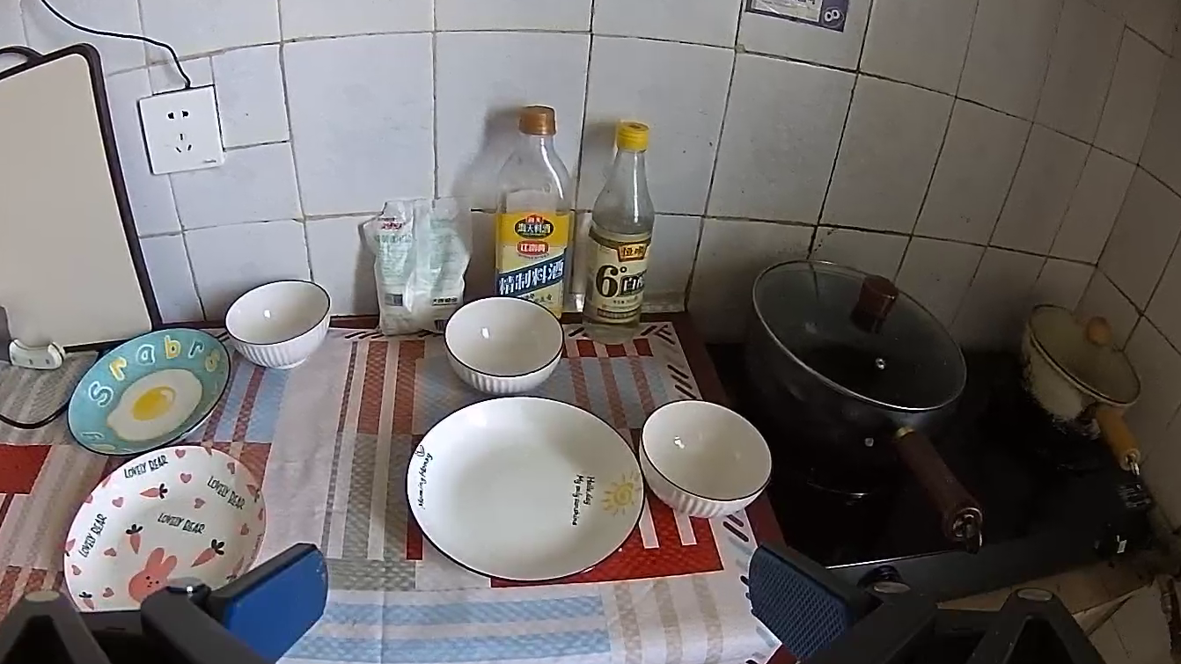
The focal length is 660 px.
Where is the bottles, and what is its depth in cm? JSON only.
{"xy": [531, 230], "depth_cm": 64.3}
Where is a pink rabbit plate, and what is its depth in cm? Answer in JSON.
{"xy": [163, 529], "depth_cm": 51.6}
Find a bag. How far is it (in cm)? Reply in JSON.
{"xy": [416, 266], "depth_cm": 69.8}
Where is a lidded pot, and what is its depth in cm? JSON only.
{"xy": [857, 353], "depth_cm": 59.3}
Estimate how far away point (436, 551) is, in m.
0.532
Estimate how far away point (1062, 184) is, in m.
0.689
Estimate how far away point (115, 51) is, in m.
0.503
